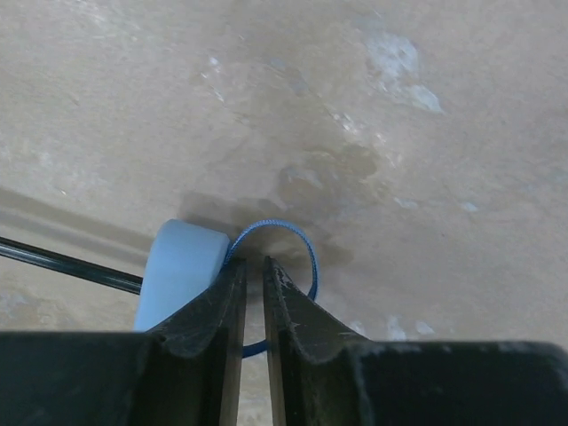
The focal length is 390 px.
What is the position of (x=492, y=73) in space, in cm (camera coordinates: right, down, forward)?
(6.8, -4.6, 13.2)

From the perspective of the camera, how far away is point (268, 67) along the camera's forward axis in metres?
0.130

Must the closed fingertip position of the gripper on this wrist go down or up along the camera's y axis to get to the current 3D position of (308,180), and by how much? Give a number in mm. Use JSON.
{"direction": "up", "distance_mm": 40}

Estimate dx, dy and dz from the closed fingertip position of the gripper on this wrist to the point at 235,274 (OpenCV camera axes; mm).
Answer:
(-5, -6, -12)

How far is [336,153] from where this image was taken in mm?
139

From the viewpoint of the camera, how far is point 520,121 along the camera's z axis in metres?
0.137

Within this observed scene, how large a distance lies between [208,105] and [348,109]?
0.159 ft

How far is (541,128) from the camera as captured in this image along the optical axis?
0.451 ft

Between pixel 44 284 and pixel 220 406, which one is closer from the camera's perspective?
pixel 220 406

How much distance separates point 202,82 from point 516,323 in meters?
0.155

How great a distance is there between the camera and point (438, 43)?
128 millimetres

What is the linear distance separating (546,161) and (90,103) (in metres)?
0.162

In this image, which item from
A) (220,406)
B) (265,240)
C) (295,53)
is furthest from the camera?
(265,240)

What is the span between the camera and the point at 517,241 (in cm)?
15.1

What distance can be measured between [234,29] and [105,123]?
0.057 metres

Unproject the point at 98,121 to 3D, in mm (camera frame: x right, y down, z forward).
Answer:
(-67, -33, 135)

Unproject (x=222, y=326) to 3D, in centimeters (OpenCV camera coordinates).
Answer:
(-1.4, 2.6, 8.9)

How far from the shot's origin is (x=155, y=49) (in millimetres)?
128

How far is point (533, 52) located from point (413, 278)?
0.087 m

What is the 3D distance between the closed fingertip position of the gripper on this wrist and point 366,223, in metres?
0.050

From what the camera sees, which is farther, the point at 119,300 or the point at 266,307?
the point at 119,300

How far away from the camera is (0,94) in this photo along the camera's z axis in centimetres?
13.2

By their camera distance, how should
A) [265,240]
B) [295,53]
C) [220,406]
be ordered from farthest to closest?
[265,240] → [295,53] → [220,406]

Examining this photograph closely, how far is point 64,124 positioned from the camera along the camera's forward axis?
0.135 metres

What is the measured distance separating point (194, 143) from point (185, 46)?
3.2 cm

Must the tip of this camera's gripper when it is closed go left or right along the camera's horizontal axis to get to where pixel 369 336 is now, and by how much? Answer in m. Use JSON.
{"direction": "right", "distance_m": 0.048}
